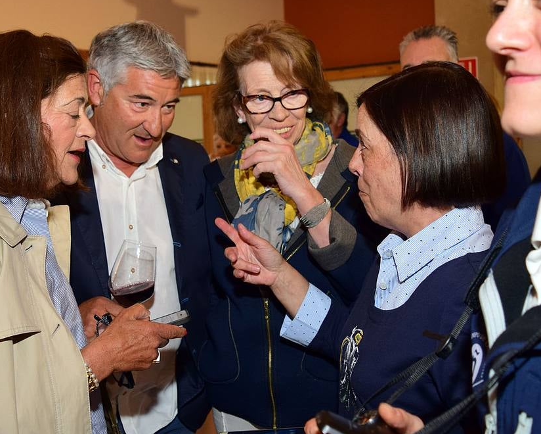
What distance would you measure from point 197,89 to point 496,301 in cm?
659

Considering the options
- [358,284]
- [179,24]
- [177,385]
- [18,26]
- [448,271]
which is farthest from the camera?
[179,24]

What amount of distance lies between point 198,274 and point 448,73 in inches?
46.6

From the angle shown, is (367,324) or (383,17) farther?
(383,17)

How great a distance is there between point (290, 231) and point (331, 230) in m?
0.24

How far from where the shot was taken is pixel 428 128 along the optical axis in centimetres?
152

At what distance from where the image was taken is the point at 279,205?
2190 millimetres

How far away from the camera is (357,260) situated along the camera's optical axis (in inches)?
79.6

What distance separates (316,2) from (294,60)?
867 cm

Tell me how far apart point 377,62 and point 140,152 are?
7.45 meters

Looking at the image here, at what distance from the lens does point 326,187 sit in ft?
7.23

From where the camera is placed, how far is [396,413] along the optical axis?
109 cm

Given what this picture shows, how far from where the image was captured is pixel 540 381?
2.89 ft

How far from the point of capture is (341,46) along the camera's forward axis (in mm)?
10089

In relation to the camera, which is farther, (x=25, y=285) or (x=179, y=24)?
(x=179, y=24)

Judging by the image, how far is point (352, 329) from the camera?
164 cm

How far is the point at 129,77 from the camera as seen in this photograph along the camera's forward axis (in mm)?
2413

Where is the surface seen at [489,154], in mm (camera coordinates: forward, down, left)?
(1514, -136, -476)

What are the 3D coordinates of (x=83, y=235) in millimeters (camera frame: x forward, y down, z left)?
(2231, 59, 612)

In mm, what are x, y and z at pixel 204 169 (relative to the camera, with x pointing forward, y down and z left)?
(2457, -168, 236)

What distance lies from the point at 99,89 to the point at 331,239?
41.3 inches

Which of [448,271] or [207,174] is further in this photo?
[207,174]

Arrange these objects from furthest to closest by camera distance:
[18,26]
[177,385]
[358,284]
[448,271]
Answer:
[18,26], [177,385], [358,284], [448,271]
